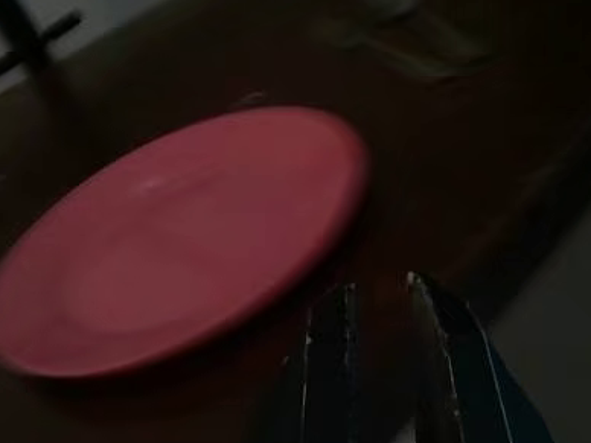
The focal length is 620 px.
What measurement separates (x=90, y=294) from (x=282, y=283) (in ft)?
0.366

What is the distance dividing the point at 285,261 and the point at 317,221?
1.09 inches

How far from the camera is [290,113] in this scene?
38.0 centimetres

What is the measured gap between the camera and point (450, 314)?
0.289 ft

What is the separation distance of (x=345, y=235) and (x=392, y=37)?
9.00 inches

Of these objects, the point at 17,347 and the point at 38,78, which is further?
the point at 38,78

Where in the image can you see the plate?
(172, 238)

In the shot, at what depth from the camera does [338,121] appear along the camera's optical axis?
36.6 cm

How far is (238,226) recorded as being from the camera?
319 millimetres

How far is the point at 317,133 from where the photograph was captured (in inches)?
13.84

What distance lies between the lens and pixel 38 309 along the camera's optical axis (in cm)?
32.0

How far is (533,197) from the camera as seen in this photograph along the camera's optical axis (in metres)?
0.274

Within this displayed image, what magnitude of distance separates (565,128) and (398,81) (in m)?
0.131

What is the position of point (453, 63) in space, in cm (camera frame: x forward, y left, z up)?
(39.7, -10.2, 10.3)

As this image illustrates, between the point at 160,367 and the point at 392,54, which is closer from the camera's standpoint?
the point at 160,367

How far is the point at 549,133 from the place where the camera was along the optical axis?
303 millimetres

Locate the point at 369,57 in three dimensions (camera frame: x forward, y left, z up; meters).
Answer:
(0.448, -0.054, 0.119)

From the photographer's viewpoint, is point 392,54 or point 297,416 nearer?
point 297,416
